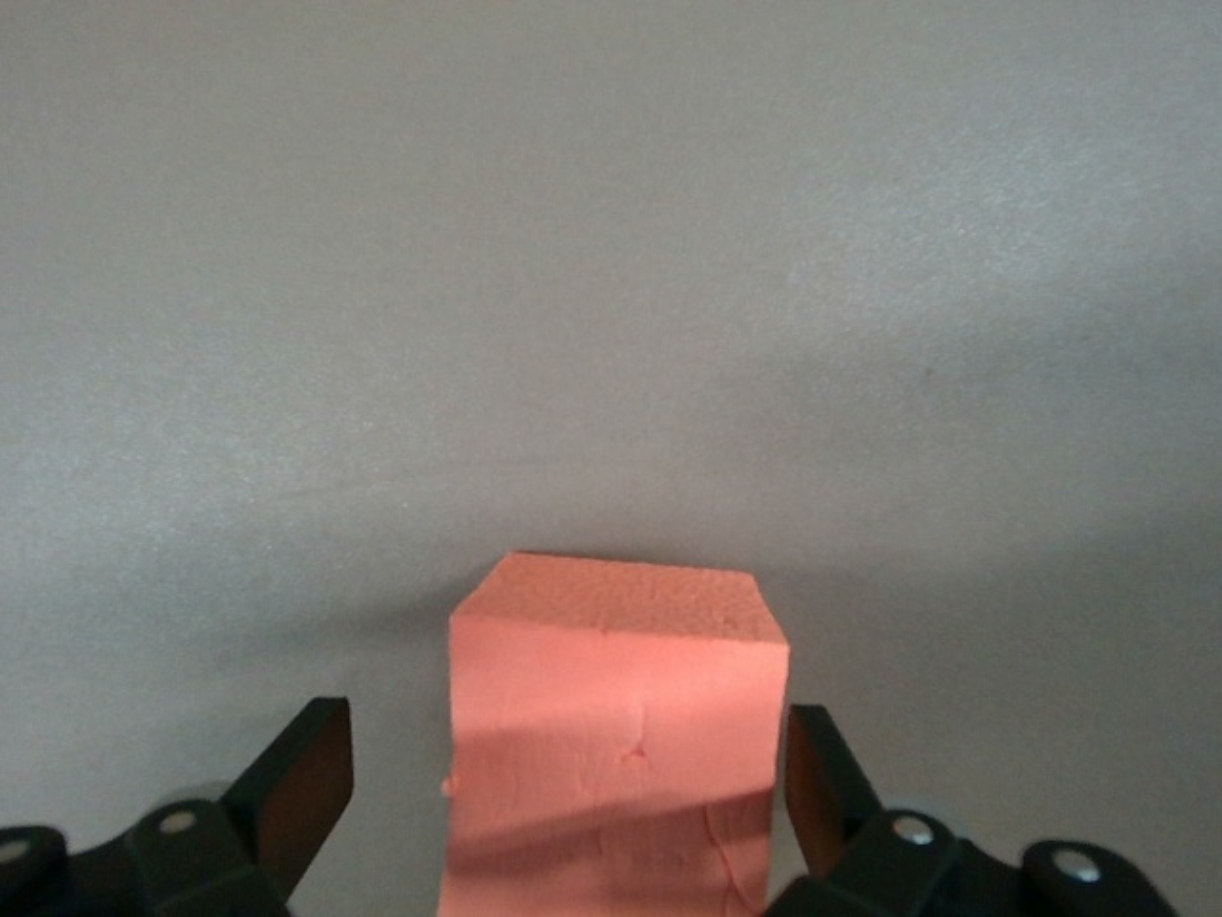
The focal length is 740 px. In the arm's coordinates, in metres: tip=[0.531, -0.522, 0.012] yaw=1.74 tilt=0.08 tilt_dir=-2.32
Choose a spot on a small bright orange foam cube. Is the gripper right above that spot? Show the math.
Small bright orange foam cube: pixel (617, 736)
Where the gripper would land: (570, 746)
Offset right in the image ≈ 0.013 m
Offset up in the image ≈ 0.015 m
Image right, in the arm's axes = (cos(yaw), sin(yaw)) = (cos(1.74), sin(1.74)) = (-0.168, 0.986)
Image up, in the arm's axes = (-sin(yaw), cos(yaw)) = (-0.986, -0.168)
Move = offset right × image right + offset up × image up = 0.013 × (-0.168, 0.986) + 0.015 × (-0.986, -0.168) = (-0.017, 0.010) m
New position = tip + move = (0.531, -0.522) + (-0.017, 0.010) = (0.514, -0.512) m
Distance to move = √((-0.017)² + 0.010²) = 0.01972 m
Lined up (within 0.02 m)? 0.01972 < 0.02, so yes
